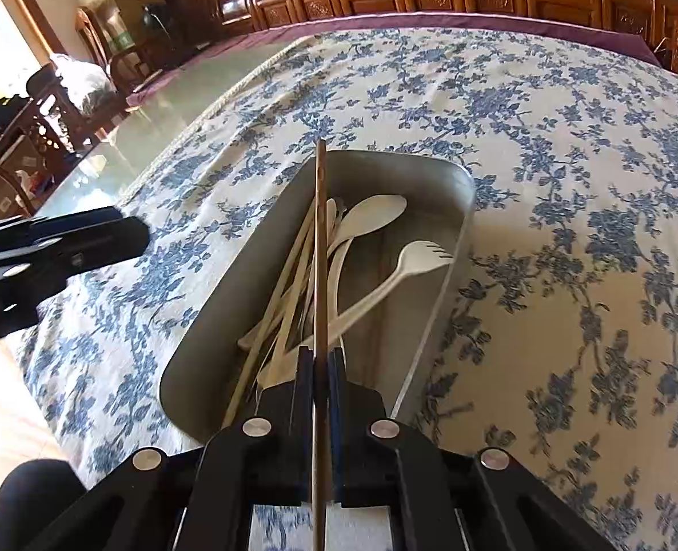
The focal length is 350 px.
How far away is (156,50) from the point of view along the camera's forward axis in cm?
132.5

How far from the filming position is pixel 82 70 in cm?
126.3

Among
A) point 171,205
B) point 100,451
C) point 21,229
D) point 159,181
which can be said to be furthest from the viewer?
point 159,181

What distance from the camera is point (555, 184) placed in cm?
24.4

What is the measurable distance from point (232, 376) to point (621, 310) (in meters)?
0.257

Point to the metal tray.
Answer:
(459, 207)

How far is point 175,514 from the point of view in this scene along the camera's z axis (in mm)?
61

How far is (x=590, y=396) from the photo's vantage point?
0.153m

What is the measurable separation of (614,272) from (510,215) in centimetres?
9.1

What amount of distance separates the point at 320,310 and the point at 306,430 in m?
0.062

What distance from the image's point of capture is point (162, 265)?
307 mm

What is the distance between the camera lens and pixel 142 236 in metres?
0.138

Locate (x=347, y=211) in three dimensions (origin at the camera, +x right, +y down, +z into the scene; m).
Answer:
(0.007, -0.047, 0.259)

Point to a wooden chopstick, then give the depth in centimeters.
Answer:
(320, 253), 15.4 centimeters

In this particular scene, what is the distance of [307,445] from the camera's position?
0.078m

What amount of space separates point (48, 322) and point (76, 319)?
65mm

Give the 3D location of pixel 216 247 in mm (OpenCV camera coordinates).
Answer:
(-107, -25, 297)

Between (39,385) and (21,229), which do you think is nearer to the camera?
(21,229)

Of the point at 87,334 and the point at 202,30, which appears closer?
the point at 87,334
